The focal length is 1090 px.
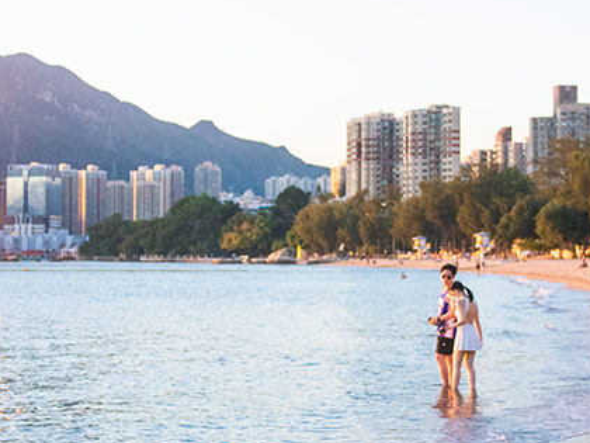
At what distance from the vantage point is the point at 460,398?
15.1 meters

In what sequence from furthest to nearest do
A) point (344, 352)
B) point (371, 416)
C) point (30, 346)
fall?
point (30, 346), point (344, 352), point (371, 416)

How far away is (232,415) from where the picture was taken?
15.0 m

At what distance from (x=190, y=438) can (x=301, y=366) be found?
8.75 meters

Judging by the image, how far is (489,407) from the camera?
46.9 feet

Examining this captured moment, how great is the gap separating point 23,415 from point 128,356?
10.4 meters

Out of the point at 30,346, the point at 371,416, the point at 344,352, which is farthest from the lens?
the point at 30,346

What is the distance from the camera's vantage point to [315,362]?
73.9ft

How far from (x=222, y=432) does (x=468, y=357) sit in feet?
12.7

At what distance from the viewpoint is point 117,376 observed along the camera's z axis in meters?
21.5

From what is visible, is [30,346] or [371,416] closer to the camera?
[371,416]

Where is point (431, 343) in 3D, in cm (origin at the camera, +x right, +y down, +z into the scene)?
(335, 299, 2641)

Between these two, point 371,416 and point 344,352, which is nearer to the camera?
point 371,416

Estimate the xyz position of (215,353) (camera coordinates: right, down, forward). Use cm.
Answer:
(-185, 312, 2595)

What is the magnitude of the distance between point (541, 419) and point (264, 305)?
130 ft

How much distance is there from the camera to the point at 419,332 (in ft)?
102

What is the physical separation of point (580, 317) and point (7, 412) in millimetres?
21935

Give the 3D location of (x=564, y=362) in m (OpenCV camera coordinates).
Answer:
(4.98, 2.61, 19.83)

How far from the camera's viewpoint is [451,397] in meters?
15.1

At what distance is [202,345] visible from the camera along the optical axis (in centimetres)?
2896

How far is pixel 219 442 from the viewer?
12652 millimetres

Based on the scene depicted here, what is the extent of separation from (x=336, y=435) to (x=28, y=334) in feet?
81.9
